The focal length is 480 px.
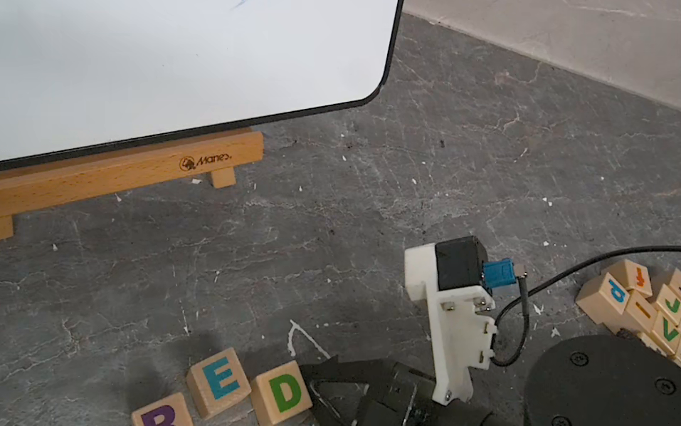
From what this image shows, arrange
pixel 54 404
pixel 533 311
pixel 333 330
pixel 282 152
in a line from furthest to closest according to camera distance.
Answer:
pixel 533 311 → pixel 282 152 → pixel 333 330 → pixel 54 404

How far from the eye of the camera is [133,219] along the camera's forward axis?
0.336 m

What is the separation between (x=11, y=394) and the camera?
0.841ft

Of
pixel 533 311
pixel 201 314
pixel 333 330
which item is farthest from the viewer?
pixel 533 311

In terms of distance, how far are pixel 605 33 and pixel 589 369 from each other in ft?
1.968

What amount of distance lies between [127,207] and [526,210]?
0.386m

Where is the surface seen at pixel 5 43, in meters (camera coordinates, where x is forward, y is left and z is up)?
(0.240, 0.171, 0.079)

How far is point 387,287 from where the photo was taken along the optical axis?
0.396m

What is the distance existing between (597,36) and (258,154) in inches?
20.95

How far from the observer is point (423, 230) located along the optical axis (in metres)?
0.441

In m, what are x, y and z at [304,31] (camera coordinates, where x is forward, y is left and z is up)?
(0.340, 0.026, 0.115)

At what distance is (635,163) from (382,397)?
1.770 ft

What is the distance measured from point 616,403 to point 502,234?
31.6 cm

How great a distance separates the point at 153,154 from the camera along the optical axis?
29.8 cm

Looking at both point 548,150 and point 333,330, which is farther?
point 548,150

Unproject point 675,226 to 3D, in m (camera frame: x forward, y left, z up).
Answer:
(0.604, -0.403, -0.019)

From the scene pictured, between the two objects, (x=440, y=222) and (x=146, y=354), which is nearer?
(x=146, y=354)

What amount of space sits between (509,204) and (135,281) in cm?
36.7

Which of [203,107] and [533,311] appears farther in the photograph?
[533,311]

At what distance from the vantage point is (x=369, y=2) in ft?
1.182

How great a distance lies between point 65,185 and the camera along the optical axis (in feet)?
0.888

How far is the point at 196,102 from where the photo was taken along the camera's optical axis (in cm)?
31.8

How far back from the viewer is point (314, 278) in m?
0.372
